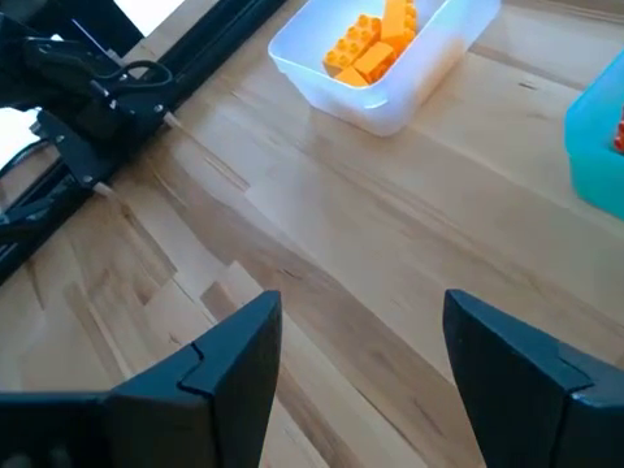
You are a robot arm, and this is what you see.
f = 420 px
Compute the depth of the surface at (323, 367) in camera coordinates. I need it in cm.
The camera is 28.8 cm from the surface at (323, 367).
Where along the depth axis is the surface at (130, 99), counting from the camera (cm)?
It's about 47.7 cm away.
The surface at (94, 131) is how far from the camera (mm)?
The surface at (94, 131) sits about 456 mm away.
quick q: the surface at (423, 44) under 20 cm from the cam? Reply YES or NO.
NO
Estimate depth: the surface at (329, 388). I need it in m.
Maybe 0.280 m.
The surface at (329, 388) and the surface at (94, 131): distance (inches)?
About 14.5 in, straight-line.
